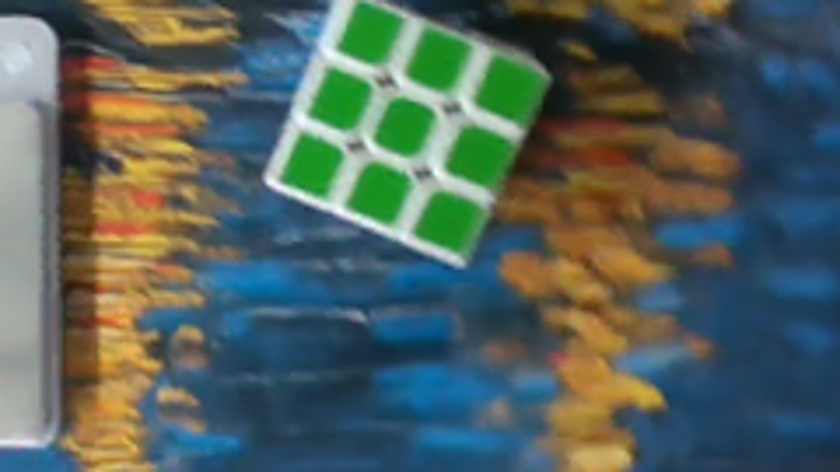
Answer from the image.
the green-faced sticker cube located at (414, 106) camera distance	15.7 in
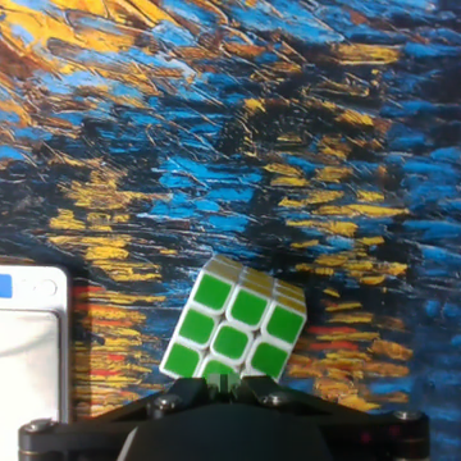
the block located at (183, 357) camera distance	10.9 in
